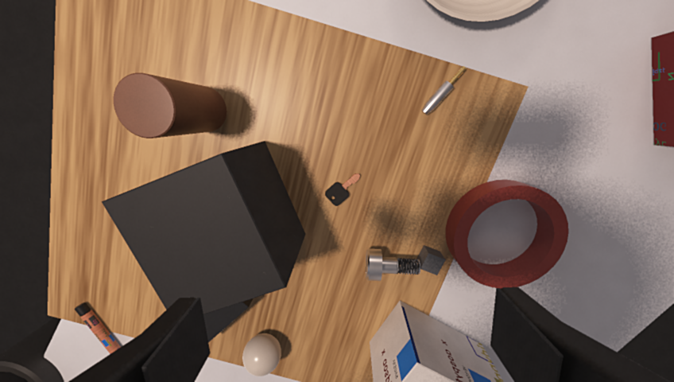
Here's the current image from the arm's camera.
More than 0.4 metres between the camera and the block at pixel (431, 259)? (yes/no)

No

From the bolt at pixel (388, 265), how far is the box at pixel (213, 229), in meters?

0.161

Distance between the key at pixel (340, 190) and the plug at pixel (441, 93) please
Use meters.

0.123

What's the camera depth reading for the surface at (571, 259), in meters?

0.288

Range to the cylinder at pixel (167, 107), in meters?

0.184

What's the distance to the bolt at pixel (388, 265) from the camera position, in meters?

0.273

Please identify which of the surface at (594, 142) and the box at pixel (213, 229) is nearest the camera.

box at pixel (213, 229)

